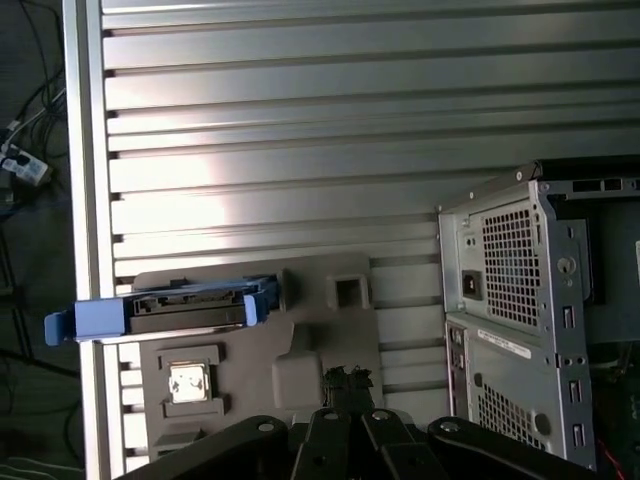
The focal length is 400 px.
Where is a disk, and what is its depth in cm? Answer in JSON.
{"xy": [185, 308], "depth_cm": 21.5}
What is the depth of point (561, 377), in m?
0.200
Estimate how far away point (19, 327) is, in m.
1.147
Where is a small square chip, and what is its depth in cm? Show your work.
Location: (189, 381)
Opposite edges: (168, 384), (209, 380)
Apparent size = sqrt((209 - 168)^2 + (384 - 380)^2) = 41 px
Actual size: about 3.6 cm
Depth = focal length * actual size / apparent size = 400 * 3.6 / 41 = 35.1 cm
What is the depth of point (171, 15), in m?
0.378
